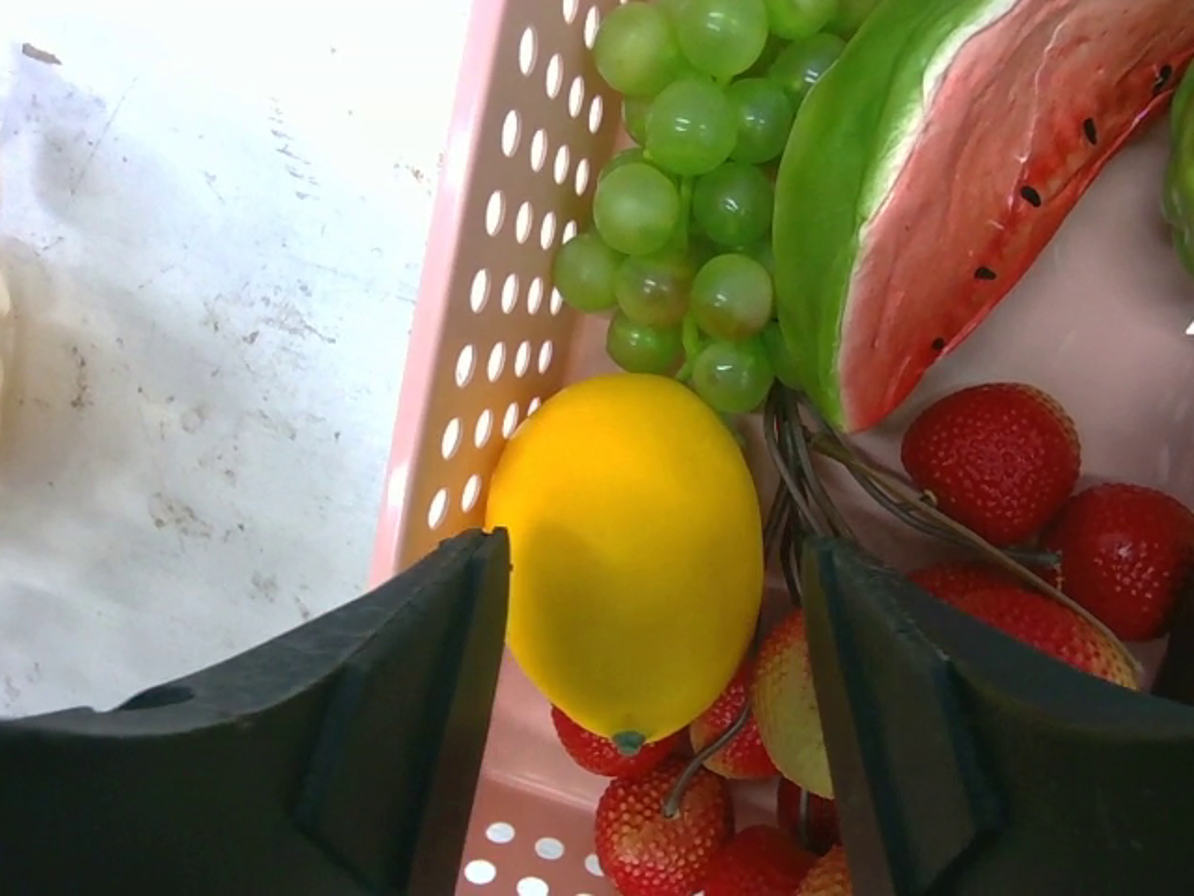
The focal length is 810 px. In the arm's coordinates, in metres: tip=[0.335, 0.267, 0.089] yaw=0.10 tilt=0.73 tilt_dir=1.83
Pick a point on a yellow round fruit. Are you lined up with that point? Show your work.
Yellow round fruit: at (624, 495)
Going straight down, the gripper lands at: (661, 530)
Error right in the picture ≈ -0.007 m
Error up in the picture ≈ 0.006 m
Picture right, in the arm's axes = (cos(yaw), sin(yaw)) = (cos(0.10), sin(0.10)) = (0.995, 0.100)
Picture up, in the arm's axes = (-sin(yaw), cos(yaw)) = (-0.100, 0.995)
Move = error right · picture right + error up · picture up = -0.007 · (0.995, 0.100) + 0.006 · (-0.100, 0.995) = (-0.008, 0.005) m
New position = tip + move = (0.335, 0.267) + (-0.008, 0.005) = (0.327, 0.272) m
Length of the move = √((-0.008)² + 0.005²) = 0.009 m
Lined up (within 0.02 m)? 0.009 < 0.02, so yes
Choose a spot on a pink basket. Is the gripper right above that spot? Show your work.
Pink basket: at (1172, 378)
Going straight down, the gripper lands at: (661, 530)
Error right in the picture ≈ 0.121 m
Error up in the picture ≈ 0.027 m
Picture right, in the arm's axes = (cos(yaw), sin(yaw)) = (cos(0.10), sin(0.10)) = (0.995, 0.100)
Picture up, in the arm's axes = (-sin(yaw), cos(yaw)) = (-0.100, 0.995)
Move = error right · picture right + error up · picture up = 0.121 · (0.995, 0.100) + 0.027 · (-0.100, 0.995) = (0.118, 0.039) m
New position = tip + move = (0.335, 0.267) + (0.118, 0.039) = (0.453, 0.306) m
Length of the move = √(0.118² + 0.039²) = 0.124 m
Lined up (within 0.02 m)? 0.124 ≥ 0.02, so no
